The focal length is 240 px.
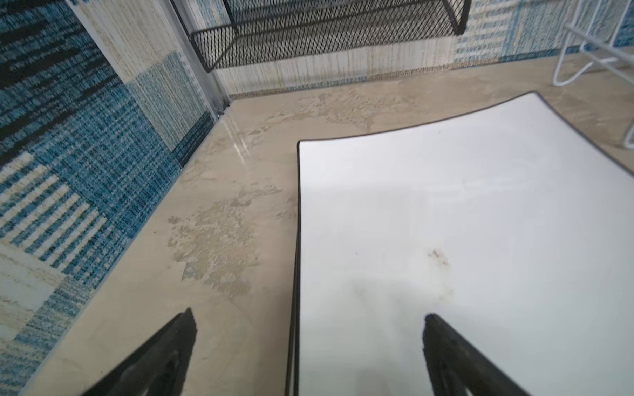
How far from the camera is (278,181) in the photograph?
272 mm

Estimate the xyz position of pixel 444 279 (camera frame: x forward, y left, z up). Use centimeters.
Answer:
(14.0, -7.4, -4.4)

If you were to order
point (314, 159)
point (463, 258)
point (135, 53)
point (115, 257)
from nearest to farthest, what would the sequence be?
point (463, 258) → point (314, 159) → point (115, 257) → point (135, 53)

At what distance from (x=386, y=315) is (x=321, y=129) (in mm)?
248

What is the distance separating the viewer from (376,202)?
181mm

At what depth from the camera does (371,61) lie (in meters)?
0.407

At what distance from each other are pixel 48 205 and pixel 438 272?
373mm

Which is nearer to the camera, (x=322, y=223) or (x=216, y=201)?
(x=322, y=223)

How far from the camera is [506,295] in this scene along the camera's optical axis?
5.17 inches

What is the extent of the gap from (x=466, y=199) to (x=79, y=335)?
0.329 meters

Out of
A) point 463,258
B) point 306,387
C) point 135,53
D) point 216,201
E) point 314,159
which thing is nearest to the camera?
point 306,387

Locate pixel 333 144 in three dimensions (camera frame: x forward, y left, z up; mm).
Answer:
(223, -15, 48)

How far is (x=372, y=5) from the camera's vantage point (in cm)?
33.9

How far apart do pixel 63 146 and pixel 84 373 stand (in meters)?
0.222

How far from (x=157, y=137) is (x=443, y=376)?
17.27 inches

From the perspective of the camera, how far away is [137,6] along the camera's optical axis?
1.084 ft

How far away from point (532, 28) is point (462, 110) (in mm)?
195

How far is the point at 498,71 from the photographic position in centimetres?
33.5

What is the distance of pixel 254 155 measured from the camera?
0.316m

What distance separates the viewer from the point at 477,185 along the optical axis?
0.179 meters

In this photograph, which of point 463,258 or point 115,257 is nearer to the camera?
point 463,258

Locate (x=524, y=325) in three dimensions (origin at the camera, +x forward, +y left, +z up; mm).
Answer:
(121, -101, -58)
